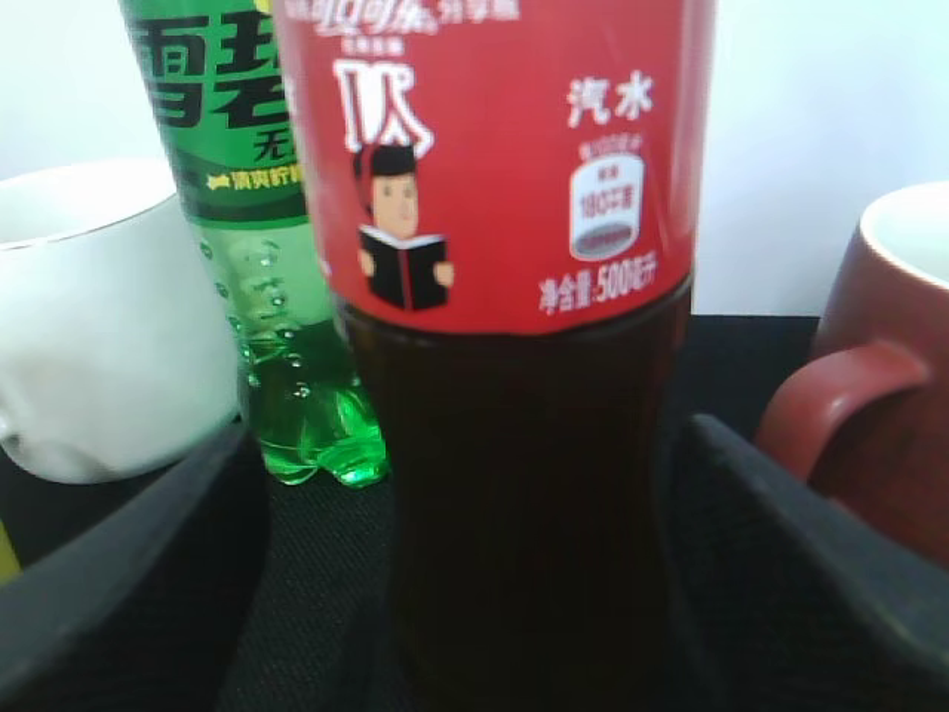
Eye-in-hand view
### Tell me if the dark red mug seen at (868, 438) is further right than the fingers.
Yep

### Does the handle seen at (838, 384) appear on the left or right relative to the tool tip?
right

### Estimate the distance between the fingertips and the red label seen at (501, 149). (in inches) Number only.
2.3

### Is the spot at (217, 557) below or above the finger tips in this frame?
Below

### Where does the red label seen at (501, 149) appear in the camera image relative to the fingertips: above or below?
Above

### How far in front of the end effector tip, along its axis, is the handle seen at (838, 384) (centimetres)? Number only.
3.6

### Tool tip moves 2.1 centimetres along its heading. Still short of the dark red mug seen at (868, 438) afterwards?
Yep

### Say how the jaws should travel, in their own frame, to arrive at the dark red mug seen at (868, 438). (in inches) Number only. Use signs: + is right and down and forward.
(3.7, 0.8, 1.7)

